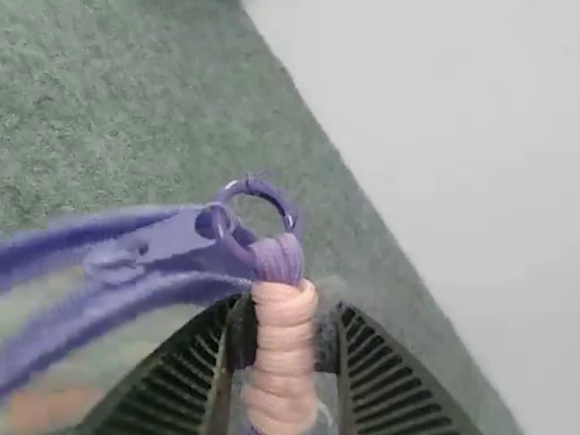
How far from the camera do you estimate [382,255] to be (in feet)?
1.66

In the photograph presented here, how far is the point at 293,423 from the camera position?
0.346ft

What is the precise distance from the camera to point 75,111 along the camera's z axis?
376mm

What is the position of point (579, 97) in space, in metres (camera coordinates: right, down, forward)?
(0.234, -0.097, 0.390)

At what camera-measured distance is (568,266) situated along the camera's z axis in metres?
0.43

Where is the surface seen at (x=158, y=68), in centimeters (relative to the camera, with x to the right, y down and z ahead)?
(-11.5, -13.2, 44.9)

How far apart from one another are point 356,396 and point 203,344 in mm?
34

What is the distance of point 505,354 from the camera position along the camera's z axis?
1.606 ft

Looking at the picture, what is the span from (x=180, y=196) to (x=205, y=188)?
2.5cm

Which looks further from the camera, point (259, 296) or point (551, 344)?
point (551, 344)

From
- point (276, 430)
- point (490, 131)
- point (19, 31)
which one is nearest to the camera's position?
point (276, 430)

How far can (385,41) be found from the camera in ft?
1.58

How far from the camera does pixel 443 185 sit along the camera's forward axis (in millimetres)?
484

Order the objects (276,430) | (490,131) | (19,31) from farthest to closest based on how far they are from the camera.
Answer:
(490,131) > (19,31) > (276,430)

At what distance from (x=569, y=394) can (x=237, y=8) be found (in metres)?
0.53

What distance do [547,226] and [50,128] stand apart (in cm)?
40.6

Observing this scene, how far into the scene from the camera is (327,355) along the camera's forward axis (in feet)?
0.36

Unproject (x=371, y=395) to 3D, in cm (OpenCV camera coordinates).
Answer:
(1.5, 3.2, 9.0)

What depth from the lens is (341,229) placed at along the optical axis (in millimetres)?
488

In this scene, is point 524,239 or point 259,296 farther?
point 524,239

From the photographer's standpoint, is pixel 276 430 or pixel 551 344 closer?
pixel 276 430

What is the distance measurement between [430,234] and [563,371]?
17.8 cm

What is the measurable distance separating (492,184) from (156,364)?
0.42 meters
